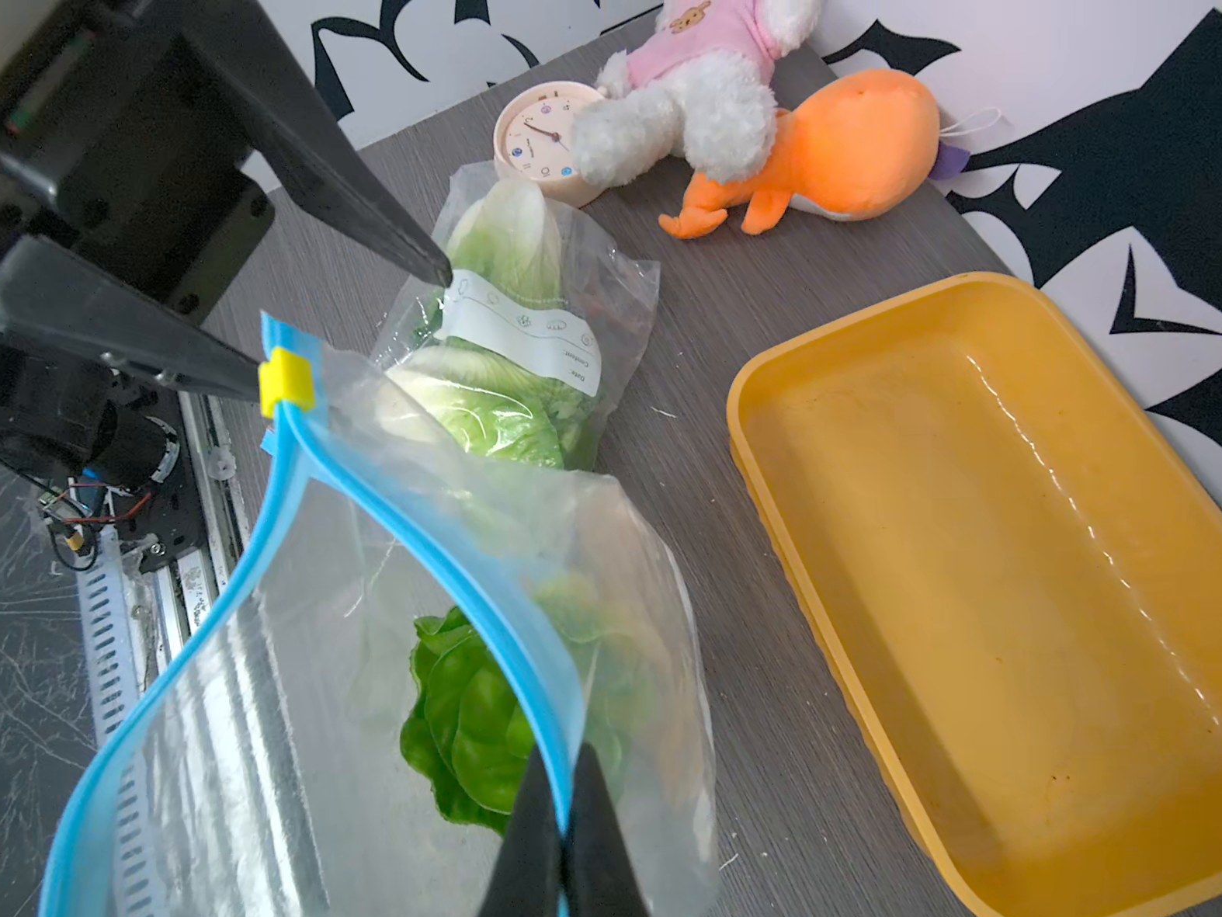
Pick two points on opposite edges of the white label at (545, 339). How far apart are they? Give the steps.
True size ≈ 12.3 cm
Edges: (443, 300), (601, 361)
Size in the image = sqrt((601 - 443)^2 + (361 - 300)^2) = 169 px
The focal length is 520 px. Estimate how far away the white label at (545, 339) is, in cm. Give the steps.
Depth = focal length * true size / size in the image = 520 * 12.3 / 169 = 37.8 cm
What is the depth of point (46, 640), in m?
0.44
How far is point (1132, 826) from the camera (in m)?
0.31
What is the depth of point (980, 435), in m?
0.40
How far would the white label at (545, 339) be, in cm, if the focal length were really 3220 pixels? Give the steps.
Depth = focal length * true size / size in the image = 3220 * 12.3 / 169 = 234.4 cm
